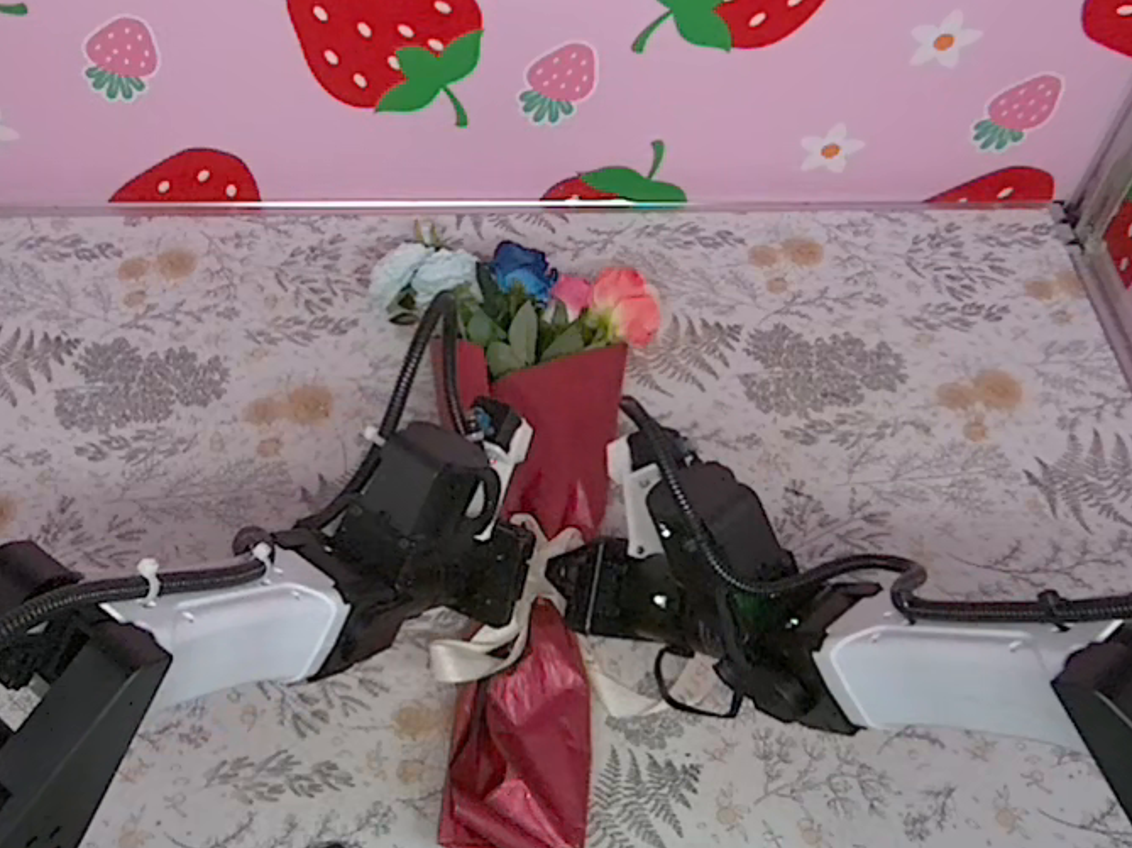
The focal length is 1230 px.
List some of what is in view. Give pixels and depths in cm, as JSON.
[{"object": "aluminium corner post", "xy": [1100, 190], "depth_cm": 124.2}]
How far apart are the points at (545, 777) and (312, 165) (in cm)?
65.0
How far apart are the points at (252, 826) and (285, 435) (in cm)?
33.4
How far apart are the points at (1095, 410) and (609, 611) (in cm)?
55.0
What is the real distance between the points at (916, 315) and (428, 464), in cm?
63.6
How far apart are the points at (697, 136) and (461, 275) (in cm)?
30.0
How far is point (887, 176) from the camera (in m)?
1.26
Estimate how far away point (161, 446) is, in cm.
106.8
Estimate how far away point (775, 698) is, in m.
0.69
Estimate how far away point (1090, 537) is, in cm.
100.9
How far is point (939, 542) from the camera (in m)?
1.02
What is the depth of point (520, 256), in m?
1.11
